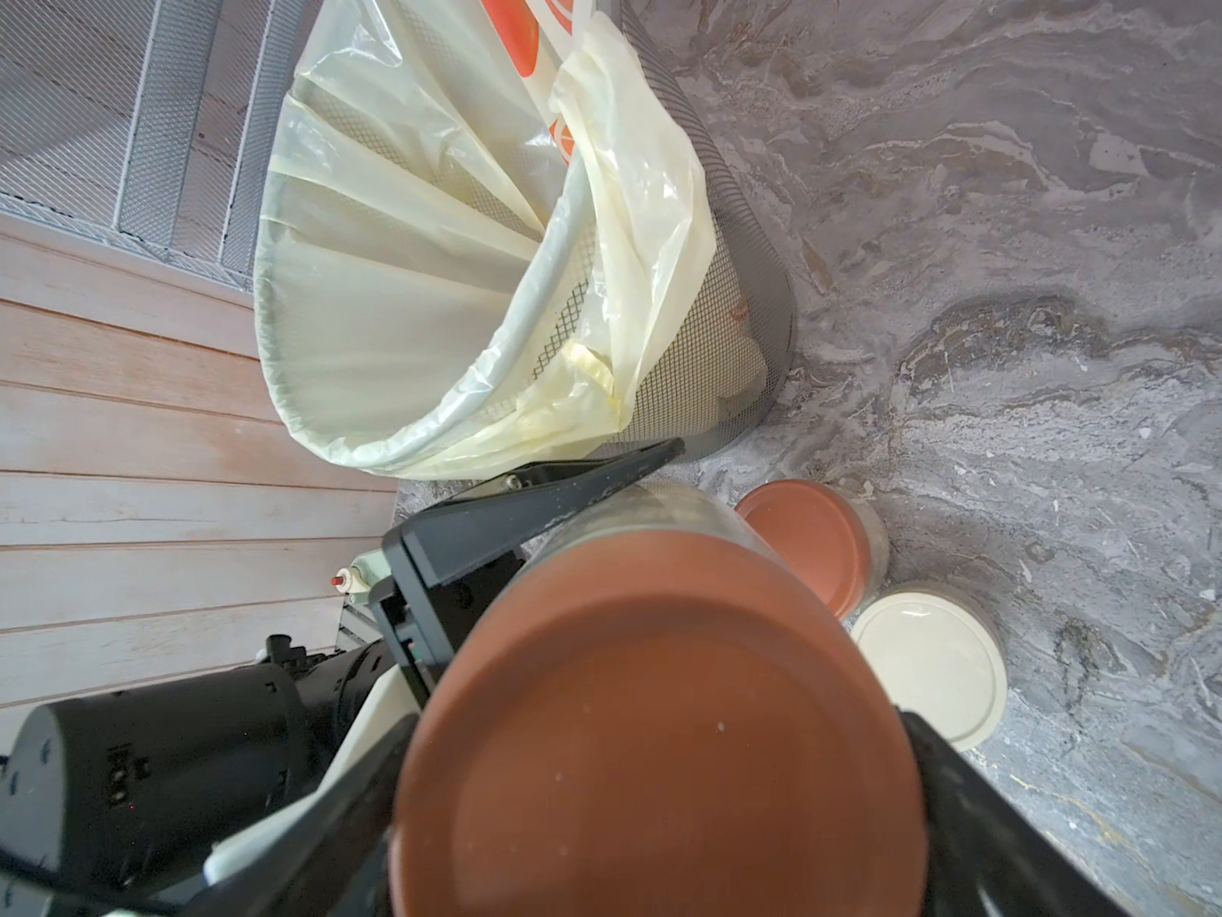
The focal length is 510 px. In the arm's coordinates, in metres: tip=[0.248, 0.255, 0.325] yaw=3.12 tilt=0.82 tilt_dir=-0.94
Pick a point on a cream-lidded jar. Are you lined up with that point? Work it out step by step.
Cream-lidded jar: at (928, 663)
Where the gripper would land if lowered vertically: (666, 744)
Offset right in the picture ≈ 0.017 m
Offset up in the picture ≈ -0.027 m (measured parallel to the ground, though from here the point appears above the landing spot)
Picture right, in the arm's axes = (cos(yaw), sin(yaw)) = (cos(3.12), sin(3.12)) = (-1.000, 0.022)
Picture up, in the arm's axes = (-sin(yaw), cos(yaw)) = (-0.022, -1.000)
Move = offset right × picture right + offset up × picture up = 0.017 × (-1.000, 0.022) + (-0.027) × (-0.022, -1.000) = (-0.016, 0.027) m
New position = tip + move = (0.248, 0.255) + (-0.016, 0.027) = (0.232, 0.282) m
Length of the move = √((-0.016)² + 0.027²) = 0.031 m
Lined up (within 0.02 m)? 0.031 ≥ 0.02, so no
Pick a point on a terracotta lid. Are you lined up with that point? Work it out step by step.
Terracotta lid: at (657, 730)
Where the gripper would land if lowered vertically: (666, 744)
Offset right in the picture ≈ 0.013 m
Offset up in the picture ≈ 0.011 m
Picture right, in the arm's axes = (cos(yaw), sin(yaw)) = (cos(3.12), sin(3.12)) = (-1.000, 0.022)
Picture up, in the arm's axes = (-sin(yaw), cos(yaw)) = (-0.022, -1.000)
Move = offset right × picture right + offset up × picture up = 0.013 × (-1.000, 0.022) + 0.011 × (-0.022, -1.000) = (-0.013, -0.011) m
New position = tip + move = (0.248, 0.255) + (-0.013, -0.011) = (0.235, 0.244) m
Length of the move = √((-0.013)² + (-0.011)²) = 0.017 m
Lined up (within 0.02 m)? 0.017 < 0.02, so yes
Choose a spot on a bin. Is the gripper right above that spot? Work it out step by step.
Bin: at (745, 373)
Where the gripper would land if lowered vertically: (666, 744)
Offset right in the picture ≈ -0.095 m (measured parallel to the ground, though from here the point appears right of the landing spot)
Offset up in the picture ≈ 0.150 m
Picture right, in the arm's axes = (cos(yaw), sin(yaw)) = (cos(3.12), sin(3.12)) = (-1.000, 0.022)
Picture up, in the arm's axes = (-sin(yaw), cos(yaw)) = (-0.022, -1.000)
Move = offset right × picture right + offset up × picture up = -0.095 × (-1.000, 0.022) + 0.150 × (-0.022, -1.000) = (0.092, -0.152) m
New position = tip + move = (0.248, 0.255) + (0.092, -0.152) = (0.340, 0.103) m
Length of the move = √(0.092² + (-0.152)²) = 0.178 m
Lined up (within 0.02 m)? 0.178 ≥ 0.02, so no
